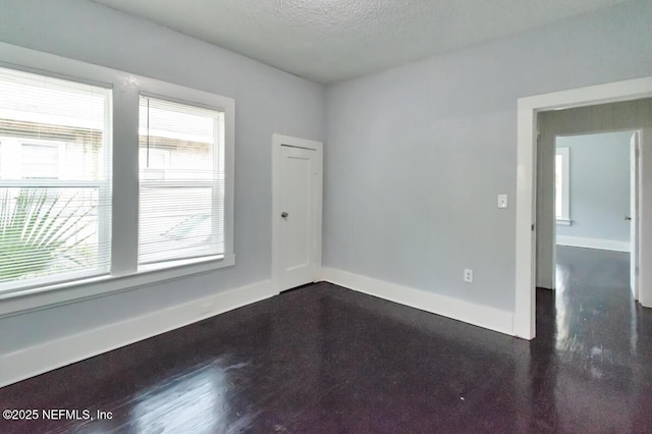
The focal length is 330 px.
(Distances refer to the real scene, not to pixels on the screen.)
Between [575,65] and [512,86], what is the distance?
1.47ft

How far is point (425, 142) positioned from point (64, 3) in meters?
3.28

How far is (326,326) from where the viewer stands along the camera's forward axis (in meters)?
3.11

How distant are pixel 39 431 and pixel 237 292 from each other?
193 cm

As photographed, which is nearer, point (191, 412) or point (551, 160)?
point (191, 412)

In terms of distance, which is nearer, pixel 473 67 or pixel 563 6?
pixel 563 6

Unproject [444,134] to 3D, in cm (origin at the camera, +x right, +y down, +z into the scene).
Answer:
(123, -85, 340)

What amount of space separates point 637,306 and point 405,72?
12.1ft

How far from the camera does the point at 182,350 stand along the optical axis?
2598mm

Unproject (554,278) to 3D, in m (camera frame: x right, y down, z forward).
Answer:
(3.06, 0.82, 4.37)

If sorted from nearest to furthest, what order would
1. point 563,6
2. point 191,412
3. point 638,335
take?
point 191,412 → point 563,6 → point 638,335

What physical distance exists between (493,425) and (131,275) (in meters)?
2.79

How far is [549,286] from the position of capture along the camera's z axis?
4.35 metres

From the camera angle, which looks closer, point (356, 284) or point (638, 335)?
point (638, 335)

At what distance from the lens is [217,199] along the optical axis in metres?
3.34

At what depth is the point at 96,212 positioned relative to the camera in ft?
8.39

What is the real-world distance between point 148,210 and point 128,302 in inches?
30.9

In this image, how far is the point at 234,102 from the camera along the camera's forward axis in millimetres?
3420

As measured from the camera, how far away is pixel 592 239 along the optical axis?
7203mm

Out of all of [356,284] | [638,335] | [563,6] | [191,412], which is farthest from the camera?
[356,284]

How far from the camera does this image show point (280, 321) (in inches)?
126

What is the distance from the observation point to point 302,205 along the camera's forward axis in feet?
14.2

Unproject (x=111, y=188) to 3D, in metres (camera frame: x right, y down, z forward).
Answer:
(-1.71, -0.22, 2.61)
